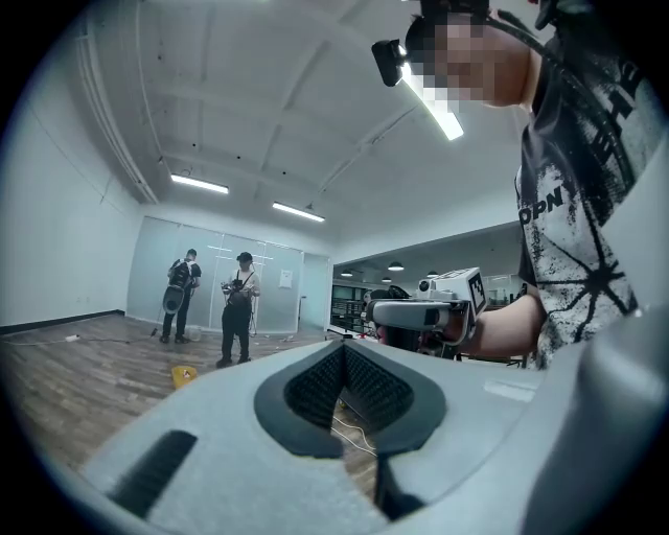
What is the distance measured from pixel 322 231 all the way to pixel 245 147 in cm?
323.7

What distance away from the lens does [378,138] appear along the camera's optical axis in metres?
1.66

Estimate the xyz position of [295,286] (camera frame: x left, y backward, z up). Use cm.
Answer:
(130.5, -444.7, -64.4)

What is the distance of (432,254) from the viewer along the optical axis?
550.4 centimetres

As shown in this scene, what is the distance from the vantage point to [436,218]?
8.456 ft

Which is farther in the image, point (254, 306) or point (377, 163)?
point (254, 306)

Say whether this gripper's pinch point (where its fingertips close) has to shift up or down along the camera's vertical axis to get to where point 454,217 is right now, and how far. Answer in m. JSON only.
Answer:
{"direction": "up", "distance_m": 0.857}

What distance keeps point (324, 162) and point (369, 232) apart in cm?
200.6

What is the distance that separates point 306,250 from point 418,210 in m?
3.27

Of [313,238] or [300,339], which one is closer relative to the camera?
[300,339]

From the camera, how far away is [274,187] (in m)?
3.63

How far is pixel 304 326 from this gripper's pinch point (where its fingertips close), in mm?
5095

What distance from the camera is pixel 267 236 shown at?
4099 mm

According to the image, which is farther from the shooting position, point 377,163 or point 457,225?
point 377,163

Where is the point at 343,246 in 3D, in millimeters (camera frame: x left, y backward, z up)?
(-97, -4899, 585)

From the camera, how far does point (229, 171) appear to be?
2937 millimetres

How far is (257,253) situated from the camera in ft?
12.85

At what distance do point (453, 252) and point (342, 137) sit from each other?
5252mm

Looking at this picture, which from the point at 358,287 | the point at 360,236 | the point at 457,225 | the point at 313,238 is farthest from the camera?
the point at 358,287

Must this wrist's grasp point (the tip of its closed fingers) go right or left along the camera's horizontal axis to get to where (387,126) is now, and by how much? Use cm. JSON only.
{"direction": "right", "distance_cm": 76.3}

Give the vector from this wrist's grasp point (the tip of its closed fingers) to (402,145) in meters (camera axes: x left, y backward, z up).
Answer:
(-1.148, -2.285, 2.256)

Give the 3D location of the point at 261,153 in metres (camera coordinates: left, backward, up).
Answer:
(1.634, -2.683, 2.332)

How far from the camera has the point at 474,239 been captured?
4455 mm

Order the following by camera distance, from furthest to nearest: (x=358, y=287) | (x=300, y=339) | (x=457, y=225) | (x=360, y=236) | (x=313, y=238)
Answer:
(x=358, y=287), (x=313, y=238), (x=360, y=236), (x=300, y=339), (x=457, y=225)

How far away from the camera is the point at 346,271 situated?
555.7 centimetres

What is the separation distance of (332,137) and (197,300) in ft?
14.84

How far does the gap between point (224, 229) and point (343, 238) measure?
3.41 metres
